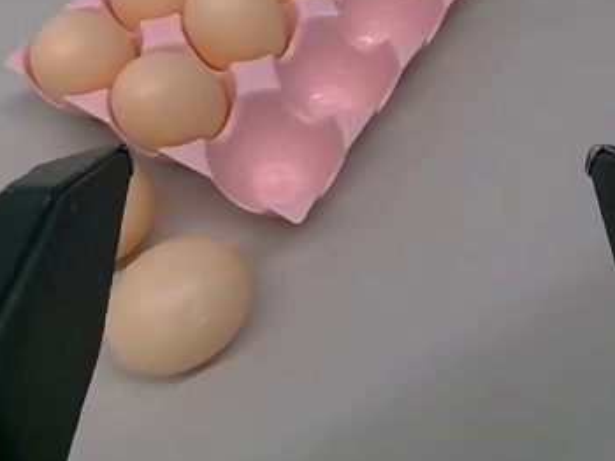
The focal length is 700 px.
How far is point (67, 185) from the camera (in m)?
0.08
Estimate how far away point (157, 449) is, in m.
0.20
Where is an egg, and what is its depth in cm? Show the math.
Position in the image: (180, 305)
Edge pixels: (115, 358), (238, 254)
Span in pixels = √((238 − 115)² + (358 − 254)²) = 161 px
Actual span ≈ 4.9 cm
Distance = focal length × actual span / span in pixels = 700 × 4.9 / 161 = 21.3 cm
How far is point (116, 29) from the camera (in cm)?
27.2
